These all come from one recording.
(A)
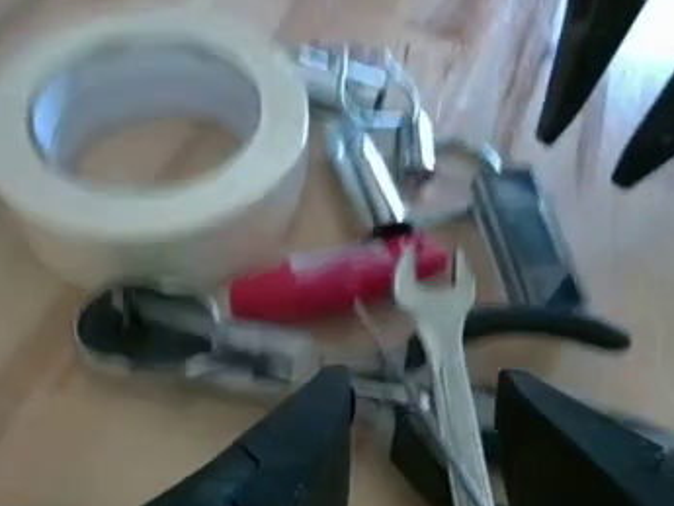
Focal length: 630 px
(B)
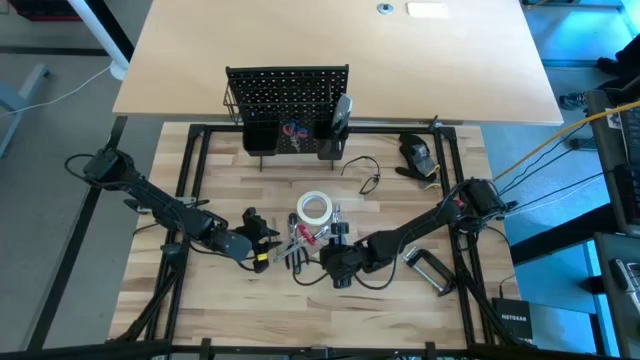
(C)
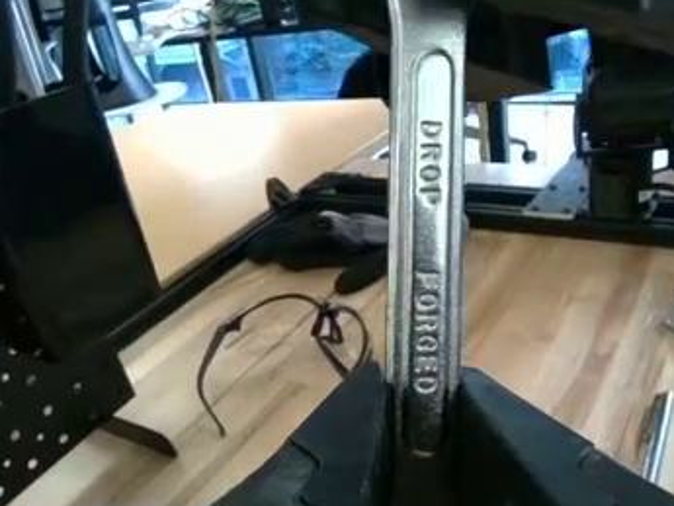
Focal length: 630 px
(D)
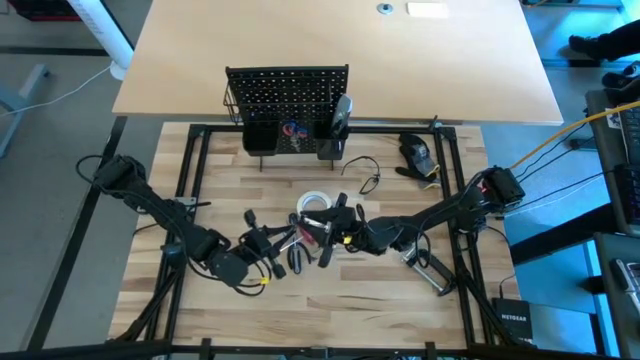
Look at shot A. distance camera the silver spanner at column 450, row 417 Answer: Approx. 187mm.
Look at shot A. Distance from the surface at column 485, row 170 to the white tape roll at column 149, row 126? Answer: Approx. 149mm.
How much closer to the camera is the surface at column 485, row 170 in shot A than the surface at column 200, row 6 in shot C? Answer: 2546mm.
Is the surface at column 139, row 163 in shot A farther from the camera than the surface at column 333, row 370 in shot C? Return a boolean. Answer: False
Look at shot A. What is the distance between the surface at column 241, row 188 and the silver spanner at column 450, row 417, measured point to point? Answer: Approx. 104mm.
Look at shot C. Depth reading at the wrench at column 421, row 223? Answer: Approx. 94mm.
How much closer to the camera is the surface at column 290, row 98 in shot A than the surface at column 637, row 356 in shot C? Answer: 217mm.
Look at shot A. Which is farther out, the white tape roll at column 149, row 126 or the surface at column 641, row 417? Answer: The white tape roll at column 149, row 126.
